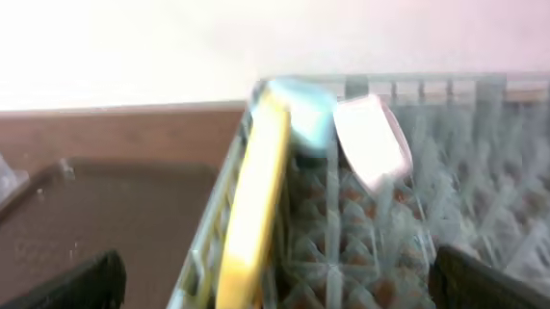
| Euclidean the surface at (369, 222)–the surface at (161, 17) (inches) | 19 |
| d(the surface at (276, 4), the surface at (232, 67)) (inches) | 5 |
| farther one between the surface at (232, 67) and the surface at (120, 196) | surface at (232, 67) |
